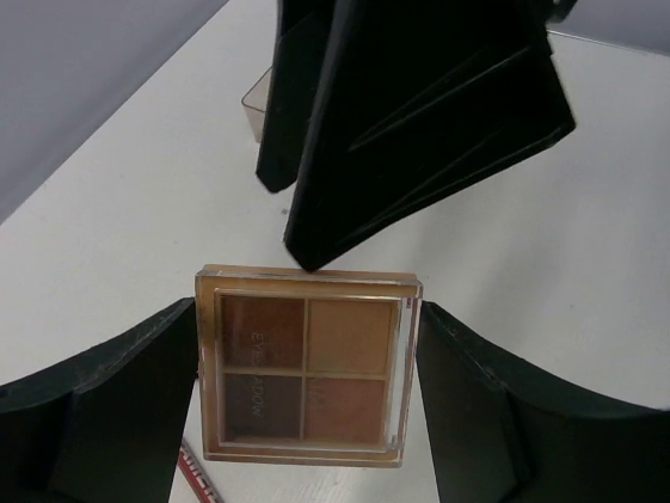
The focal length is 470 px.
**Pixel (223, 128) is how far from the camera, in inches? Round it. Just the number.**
23

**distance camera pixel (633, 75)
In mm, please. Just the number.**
563

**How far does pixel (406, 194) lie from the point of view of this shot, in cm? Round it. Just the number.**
13

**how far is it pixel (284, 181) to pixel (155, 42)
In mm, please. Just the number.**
626

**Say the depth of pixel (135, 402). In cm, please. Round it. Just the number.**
10

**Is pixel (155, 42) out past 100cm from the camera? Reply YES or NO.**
NO

